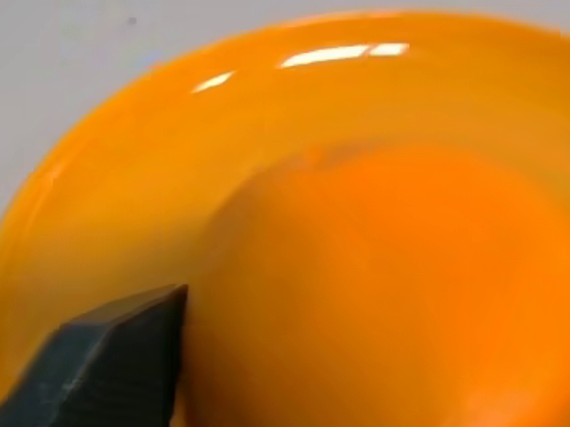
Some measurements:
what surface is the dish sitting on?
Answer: It's on a plain light grey surface.
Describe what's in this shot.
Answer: A close-up of a round orange object in a shiny yellow-orange dish, with a dark gripper finger at the lower left.
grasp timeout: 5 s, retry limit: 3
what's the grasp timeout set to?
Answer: The grasp timeout is 5 s.
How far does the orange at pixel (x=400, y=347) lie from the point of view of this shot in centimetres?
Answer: 7.3 cm
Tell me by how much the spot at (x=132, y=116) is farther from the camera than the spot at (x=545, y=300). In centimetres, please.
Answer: 10.5 cm
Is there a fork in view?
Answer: No, there's no fork in view.
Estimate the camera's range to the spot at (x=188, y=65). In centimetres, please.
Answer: 19.5 cm
